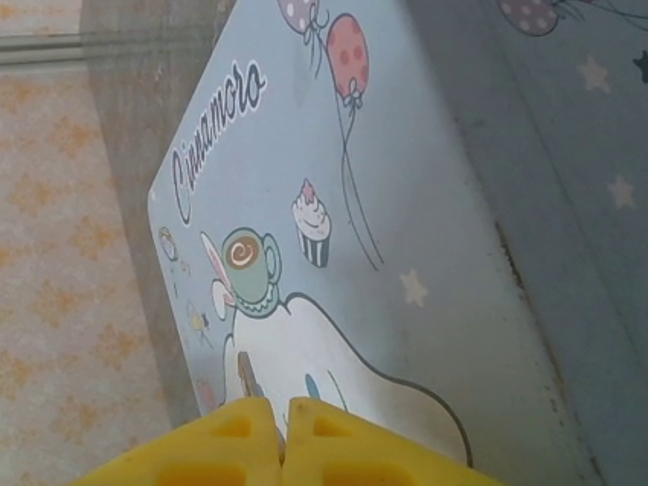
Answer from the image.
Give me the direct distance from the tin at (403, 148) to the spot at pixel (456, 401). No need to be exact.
Approximately 4 centimetres.
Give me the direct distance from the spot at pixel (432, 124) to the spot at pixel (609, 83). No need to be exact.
Approximately 4 centimetres.
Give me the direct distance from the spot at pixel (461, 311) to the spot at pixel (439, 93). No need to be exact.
Approximately 3 centimetres.
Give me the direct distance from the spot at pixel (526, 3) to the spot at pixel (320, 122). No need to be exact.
Approximately 4 centimetres.
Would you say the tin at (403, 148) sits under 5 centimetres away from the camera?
No.
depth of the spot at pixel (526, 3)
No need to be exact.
Approximately 9 centimetres.
